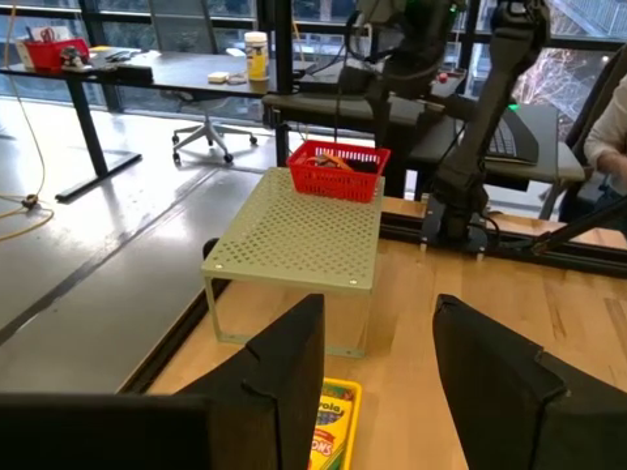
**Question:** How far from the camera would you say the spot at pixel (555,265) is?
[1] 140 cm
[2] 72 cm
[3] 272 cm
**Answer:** [2]

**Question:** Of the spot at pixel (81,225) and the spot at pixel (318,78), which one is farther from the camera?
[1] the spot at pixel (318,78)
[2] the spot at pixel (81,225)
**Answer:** [2]

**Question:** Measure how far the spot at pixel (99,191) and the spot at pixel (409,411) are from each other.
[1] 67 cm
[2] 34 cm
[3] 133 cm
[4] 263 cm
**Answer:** [4]

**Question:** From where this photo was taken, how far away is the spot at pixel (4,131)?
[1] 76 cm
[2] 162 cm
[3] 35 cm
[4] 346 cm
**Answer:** [4]

